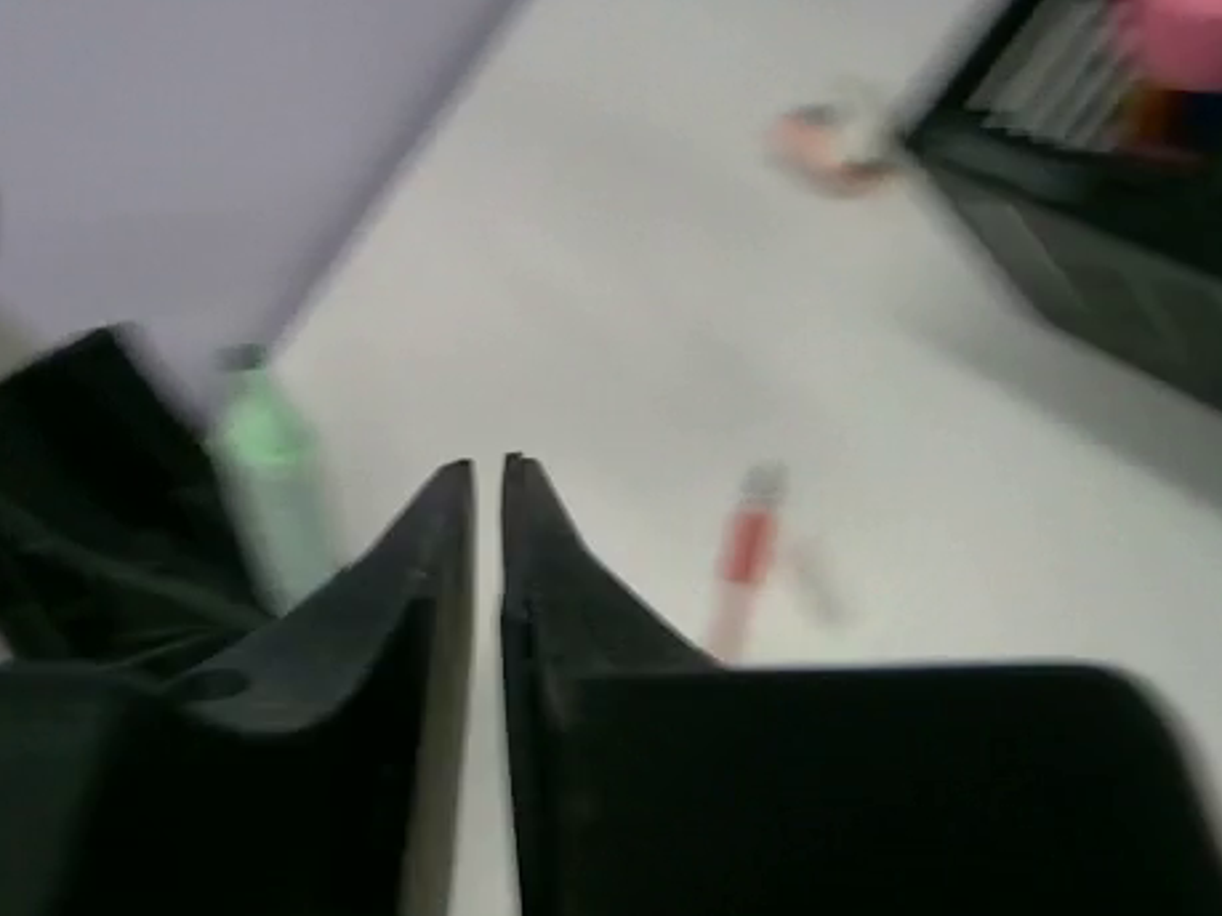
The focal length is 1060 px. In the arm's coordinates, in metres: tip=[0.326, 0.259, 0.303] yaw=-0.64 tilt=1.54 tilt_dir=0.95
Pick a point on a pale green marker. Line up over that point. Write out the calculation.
Pale green marker: pixel (264, 446)
Where the gripper would land: (1093, 839)
Offset right in the image ≈ -0.086 m
Offset up in the image ≈ 0.051 m
Image right, in the arm's axes = (cos(yaw), sin(yaw)) = (cos(-0.64), sin(-0.64)) = (0.802, -0.597)
Image up, in the arm's axes = (-sin(yaw), cos(yaw)) = (0.597, 0.802)
Move = offset right × image right + offset up × image up = -0.086 × (0.802, -0.597) + 0.051 × (0.597, 0.802) = (-0.039, 0.092) m
New position = tip + move = (0.326, 0.259) + (-0.039, 0.092) = (0.287, 0.351) m
Distance to move = √((-0.039)² + 0.092²) = 0.100 m
Lined up already (within 0.02 m)? 0.100 ≥ 0.02, so no
